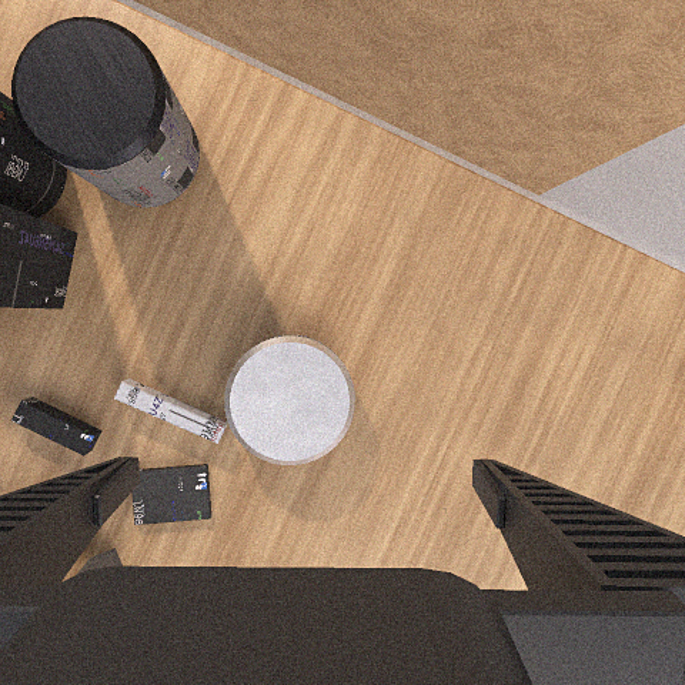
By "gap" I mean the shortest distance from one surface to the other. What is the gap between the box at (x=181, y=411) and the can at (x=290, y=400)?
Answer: 0.005m
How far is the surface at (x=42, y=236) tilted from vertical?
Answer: 0 deg
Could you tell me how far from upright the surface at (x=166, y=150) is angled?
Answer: 0 deg
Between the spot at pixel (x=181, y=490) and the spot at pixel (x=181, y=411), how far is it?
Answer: 0.058m
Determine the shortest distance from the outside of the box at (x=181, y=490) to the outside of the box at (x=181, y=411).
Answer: 0.020m
